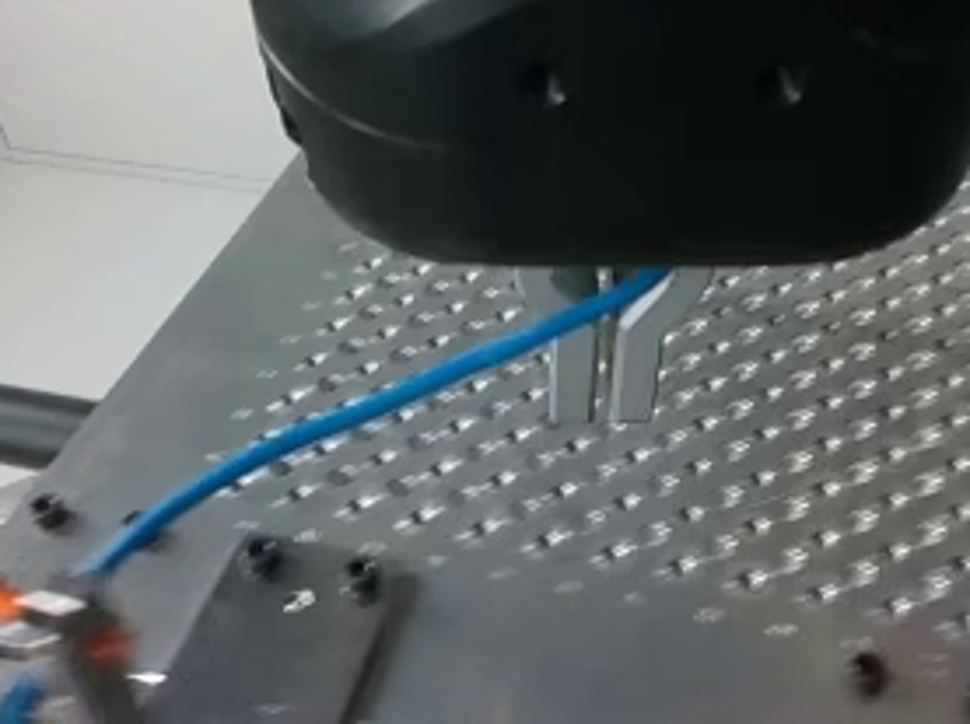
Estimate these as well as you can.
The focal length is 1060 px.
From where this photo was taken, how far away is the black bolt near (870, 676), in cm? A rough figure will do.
Approx. 28 cm
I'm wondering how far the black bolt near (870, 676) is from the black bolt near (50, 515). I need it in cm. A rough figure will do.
Approx. 24 cm
